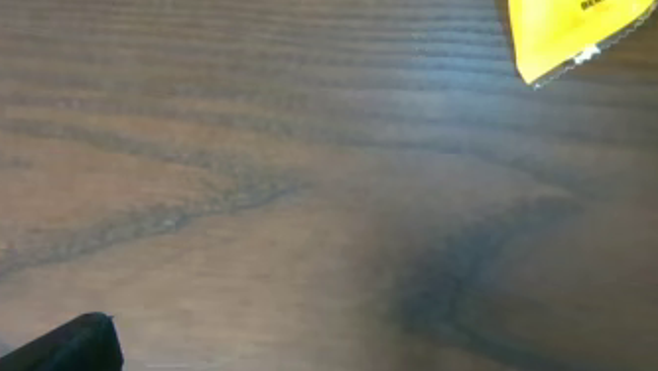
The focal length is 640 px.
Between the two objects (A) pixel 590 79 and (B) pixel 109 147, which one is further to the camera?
(B) pixel 109 147

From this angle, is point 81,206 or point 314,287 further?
point 81,206

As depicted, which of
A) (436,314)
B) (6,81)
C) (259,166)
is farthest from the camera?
(6,81)

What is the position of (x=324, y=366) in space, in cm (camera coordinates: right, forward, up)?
(-0.1, 17.4, -4.7)

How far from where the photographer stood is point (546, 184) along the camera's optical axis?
180mm

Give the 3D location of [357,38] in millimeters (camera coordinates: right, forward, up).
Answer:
(10, 208, 48)

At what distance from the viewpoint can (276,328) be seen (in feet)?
0.589

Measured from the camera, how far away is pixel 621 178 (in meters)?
0.176

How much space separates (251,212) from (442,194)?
5.6cm

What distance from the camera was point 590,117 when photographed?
0.604 ft

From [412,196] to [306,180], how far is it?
32 millimetres

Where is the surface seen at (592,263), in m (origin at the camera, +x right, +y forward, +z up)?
(0.072, 0.170, -0.022)

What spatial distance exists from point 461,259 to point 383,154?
1.54 inches

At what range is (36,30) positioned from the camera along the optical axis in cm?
23.0

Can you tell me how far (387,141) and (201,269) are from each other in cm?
6.4

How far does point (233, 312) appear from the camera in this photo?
18.3 centimetres

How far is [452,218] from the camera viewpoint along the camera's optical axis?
18.1 cm

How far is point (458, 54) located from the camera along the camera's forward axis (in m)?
0.199

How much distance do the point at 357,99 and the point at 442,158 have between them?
0.033 meters

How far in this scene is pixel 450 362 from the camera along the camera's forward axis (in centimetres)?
16.8

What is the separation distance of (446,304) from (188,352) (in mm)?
70

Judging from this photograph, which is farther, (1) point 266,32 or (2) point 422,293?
(1) point 266,32

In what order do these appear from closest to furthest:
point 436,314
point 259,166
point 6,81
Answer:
1. point 436,314
2. point 259,166
3. point 6,81
